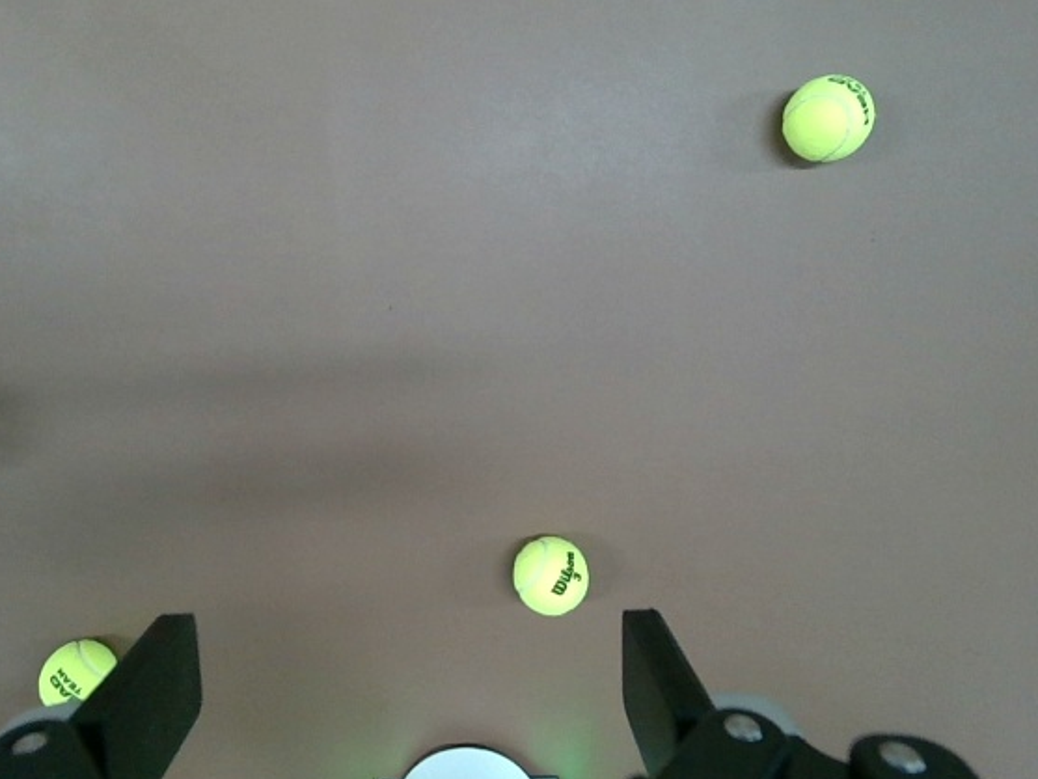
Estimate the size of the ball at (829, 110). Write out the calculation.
Actual size ~ 6.5 cm
Opposite edges: (829, 75), (829, 161)
Size in the image = 161 - 75 = 86 px
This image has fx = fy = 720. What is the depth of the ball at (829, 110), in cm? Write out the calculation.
Distance from the camera = focal length * actual size / size in the image = 720 * 6.5 / 86 = 54.4 cm
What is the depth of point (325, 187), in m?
0.632
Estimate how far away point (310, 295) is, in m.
0.650
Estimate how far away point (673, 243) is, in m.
0.634
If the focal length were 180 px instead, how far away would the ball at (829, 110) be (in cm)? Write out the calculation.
Distance from the camera = focal length * actual size / size in the image = 180 * 6.5 / 86 = 13.6 cm
